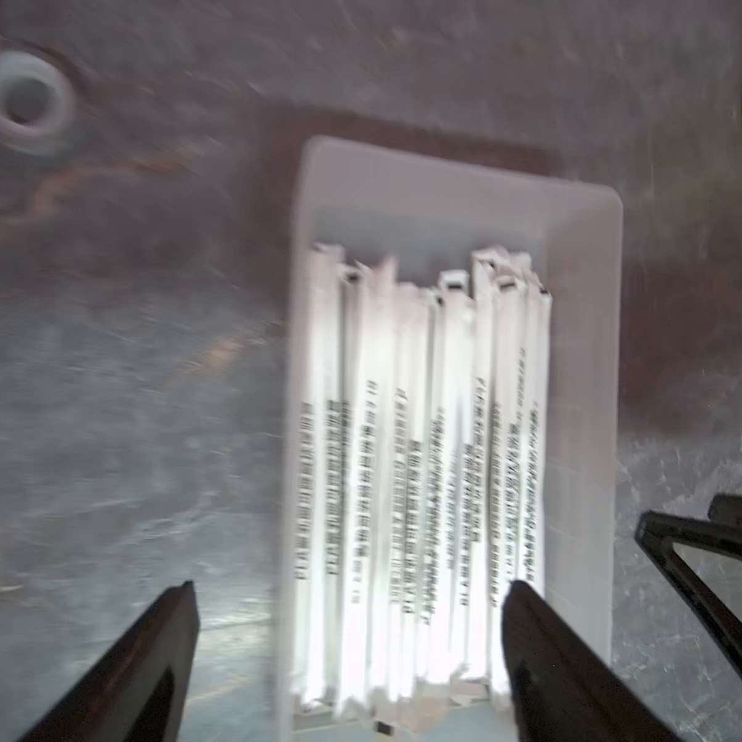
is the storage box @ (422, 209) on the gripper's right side Yes
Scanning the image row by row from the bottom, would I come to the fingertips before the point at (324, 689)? No
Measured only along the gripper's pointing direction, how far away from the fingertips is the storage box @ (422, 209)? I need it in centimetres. 19.6 cm
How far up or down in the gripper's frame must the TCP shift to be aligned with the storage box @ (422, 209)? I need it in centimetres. Up: 5.5 cm
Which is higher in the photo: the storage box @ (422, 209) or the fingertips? The storage box @ (422, 209)
